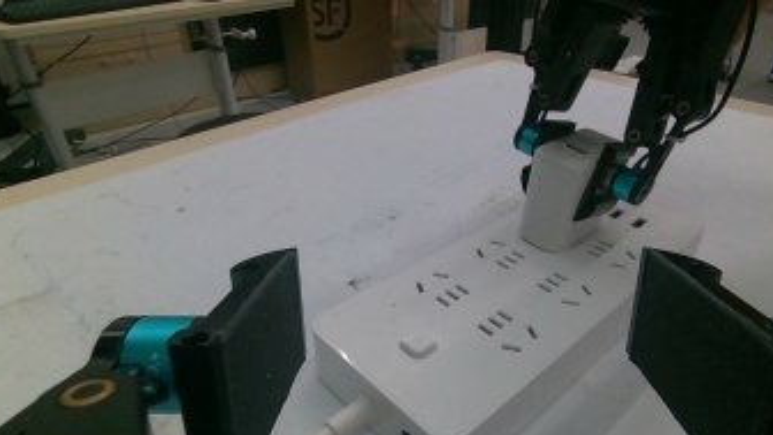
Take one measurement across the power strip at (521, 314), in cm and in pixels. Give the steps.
True span ≈ 9.0 cm
Opposite edges: (457, 243), (577, 376)
Span in the image = √((577 − 457)² + (376 − 243)²) = 179 px
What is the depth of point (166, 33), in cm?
217.4
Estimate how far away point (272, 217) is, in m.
0.346
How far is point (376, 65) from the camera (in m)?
2.876
